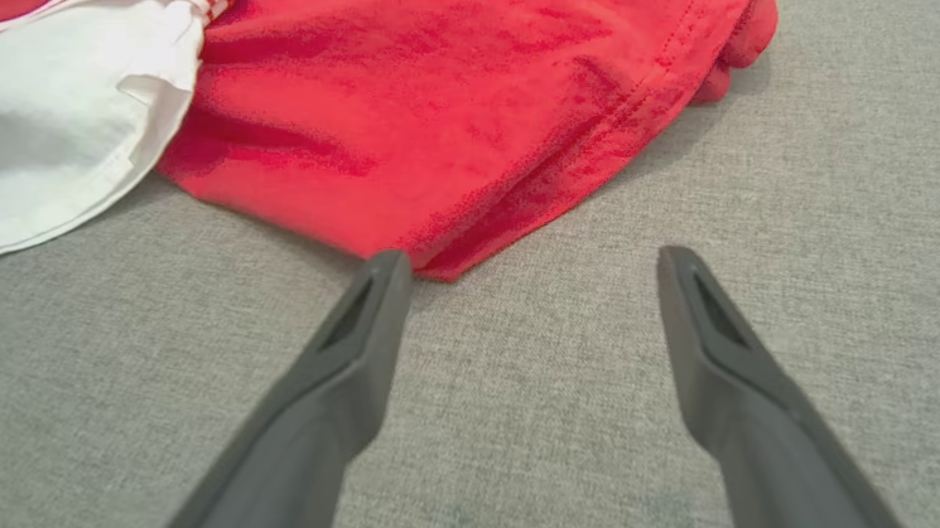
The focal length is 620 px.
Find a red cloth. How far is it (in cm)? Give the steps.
Location: (434, 95)
Edges: (163, 157), (728, 81)
Size in the image = sqrt((728 - 163)^2 + (157 - 81)^2) = 570 px
True size ≈ 22.4 cm
Depth = focal length * true size / size in the image = 620 * 22.4 / 570 = 24.4 cm
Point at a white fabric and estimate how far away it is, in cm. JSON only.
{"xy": [52, 101], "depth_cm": 23.9}
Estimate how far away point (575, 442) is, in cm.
15.5
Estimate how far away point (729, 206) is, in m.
0.202
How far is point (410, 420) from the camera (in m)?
0.166
